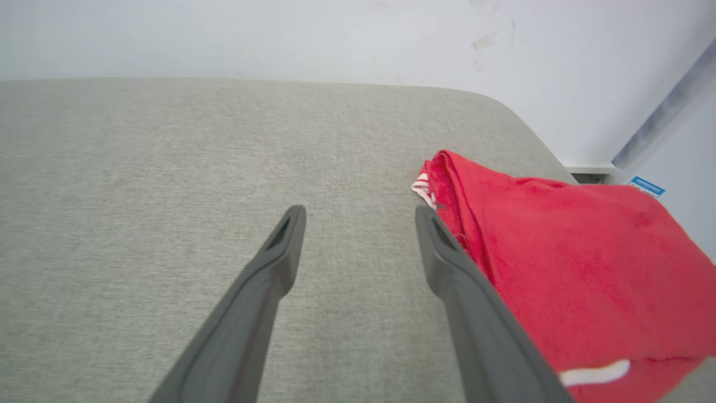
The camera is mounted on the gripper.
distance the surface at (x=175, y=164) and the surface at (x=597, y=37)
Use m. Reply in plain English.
That's roughly 0.763m.
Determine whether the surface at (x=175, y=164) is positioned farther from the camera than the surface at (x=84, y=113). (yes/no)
no
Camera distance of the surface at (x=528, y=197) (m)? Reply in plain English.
Maybe 0.211m.
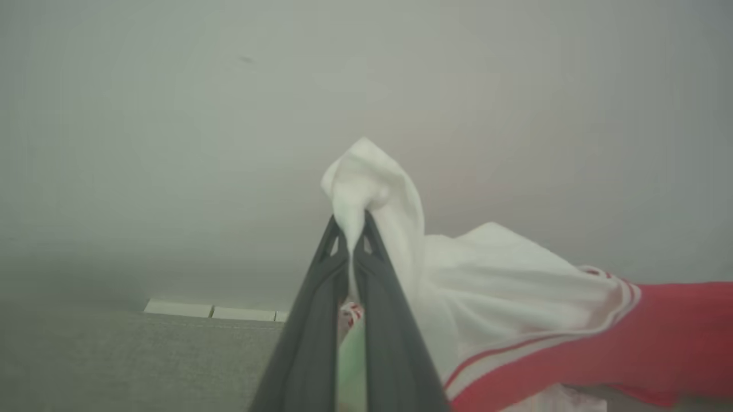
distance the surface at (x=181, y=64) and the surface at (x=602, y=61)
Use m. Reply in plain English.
That's roughly 0.397m.
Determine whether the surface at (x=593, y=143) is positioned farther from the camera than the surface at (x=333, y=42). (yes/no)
yes
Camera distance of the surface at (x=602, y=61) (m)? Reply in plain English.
Maybe 0.262m.
